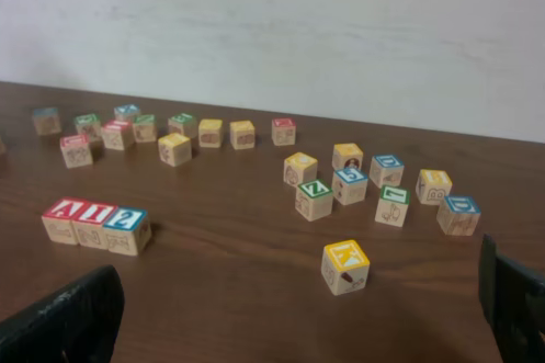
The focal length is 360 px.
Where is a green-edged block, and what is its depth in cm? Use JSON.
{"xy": [396, 194], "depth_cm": 38.1}
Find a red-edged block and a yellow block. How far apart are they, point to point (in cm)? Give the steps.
Red-edged block: pixel (57, 218), depth ≈ 32.1 cm
Yellow block: pixel (347, 257), depth ≈ 29.8 cm
Difference across the image ≈ 26.1 cm
Depth difference = 32.1 - 29.8 = 2.3 cm
Total distance = √(difference across the image² + depth difference²) = √(26.1² + 2.3²) = 26.2 cm
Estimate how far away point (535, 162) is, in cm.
52.9
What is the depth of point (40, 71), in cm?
67.2
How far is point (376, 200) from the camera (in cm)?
42.1
